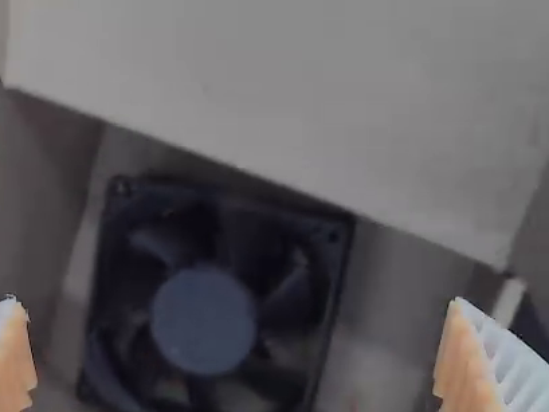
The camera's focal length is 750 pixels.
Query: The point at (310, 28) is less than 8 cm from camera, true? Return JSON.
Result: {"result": false}
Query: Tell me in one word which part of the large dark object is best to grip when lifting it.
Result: Frame
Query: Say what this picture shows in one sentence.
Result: A square black cooling fan lies beneath the edge of a large pale grey panel, with gripper fingers visible at the sides.
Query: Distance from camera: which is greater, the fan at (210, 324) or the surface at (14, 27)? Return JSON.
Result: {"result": "fan at (210, 324)"}
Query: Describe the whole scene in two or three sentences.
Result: A black square-framed fan with a round grey hub sits on a greyish surface in the lower left part of the view. A large, plain light grey panel slants across the top, and a pale narrow item is partly visible near the right edge. Orange and white ridged gripper fingers poke in from the lower left and lower right, and the image is rather blurry.
